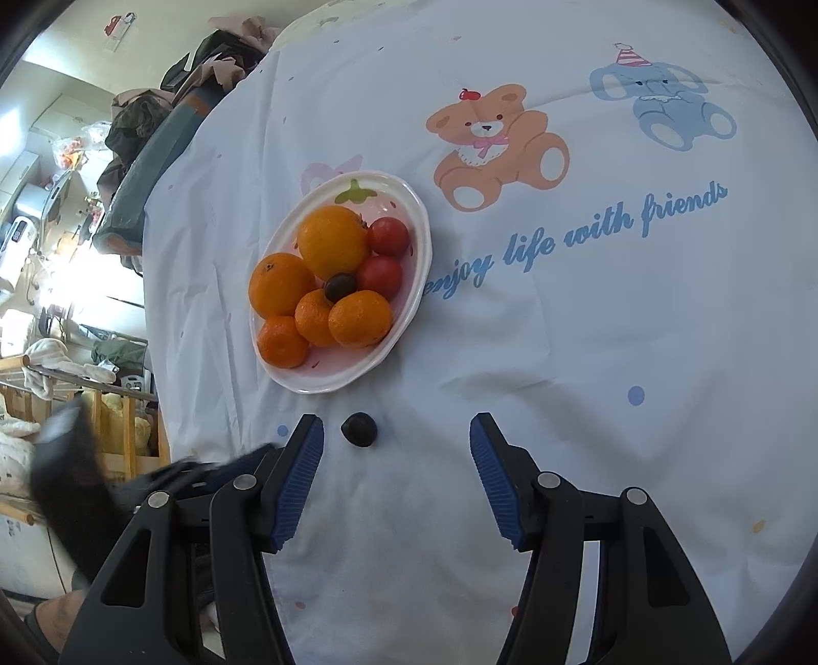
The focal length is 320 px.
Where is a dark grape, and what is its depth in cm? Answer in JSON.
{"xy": [359, 430], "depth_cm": 21.0}
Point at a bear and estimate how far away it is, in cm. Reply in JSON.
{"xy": [498, 149], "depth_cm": 19.6}
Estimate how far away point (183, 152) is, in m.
0.466
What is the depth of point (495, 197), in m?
0.192
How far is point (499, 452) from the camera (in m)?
0.090
